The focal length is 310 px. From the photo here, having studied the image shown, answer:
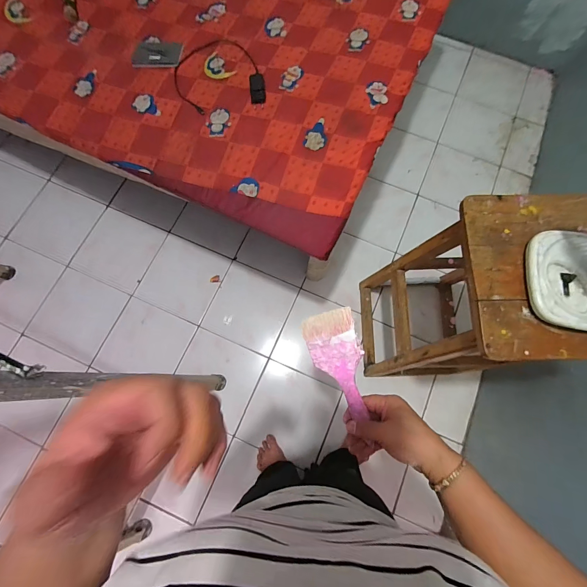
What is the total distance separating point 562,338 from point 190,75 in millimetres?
937

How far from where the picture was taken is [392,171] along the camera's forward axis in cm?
131.3

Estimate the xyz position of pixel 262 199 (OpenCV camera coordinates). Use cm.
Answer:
(-6.9, -20.8, 69.1)

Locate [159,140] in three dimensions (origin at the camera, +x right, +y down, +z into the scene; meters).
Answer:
(-0.309, -0.352, 0.720)

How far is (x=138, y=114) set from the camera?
2.395 ft

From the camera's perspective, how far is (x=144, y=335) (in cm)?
114.4

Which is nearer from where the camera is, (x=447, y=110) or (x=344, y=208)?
(x=344, y=208)

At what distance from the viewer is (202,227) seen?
122.1 cm

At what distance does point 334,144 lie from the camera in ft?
2.276

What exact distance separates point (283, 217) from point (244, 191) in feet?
0.336

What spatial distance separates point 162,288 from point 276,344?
486mm

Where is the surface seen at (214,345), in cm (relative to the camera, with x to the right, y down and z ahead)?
(-29.1, 19.0, 114.3)

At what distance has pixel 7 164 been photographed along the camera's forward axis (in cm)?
123.0

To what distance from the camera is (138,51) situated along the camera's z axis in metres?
0.777

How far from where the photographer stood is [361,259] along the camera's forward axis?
1202 mm

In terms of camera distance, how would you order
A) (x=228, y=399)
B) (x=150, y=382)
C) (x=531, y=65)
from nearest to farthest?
(x=150, y=382) < (x=228, y=399) < (x=531, y=65)

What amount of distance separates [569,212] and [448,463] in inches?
19.00

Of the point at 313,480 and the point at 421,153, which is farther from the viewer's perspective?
the point at 421,153

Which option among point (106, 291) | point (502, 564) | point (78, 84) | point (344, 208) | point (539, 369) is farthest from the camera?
point (106, 291)

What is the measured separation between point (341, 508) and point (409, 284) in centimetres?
99.5

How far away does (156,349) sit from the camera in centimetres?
113.3

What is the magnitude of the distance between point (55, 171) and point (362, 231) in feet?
4.181
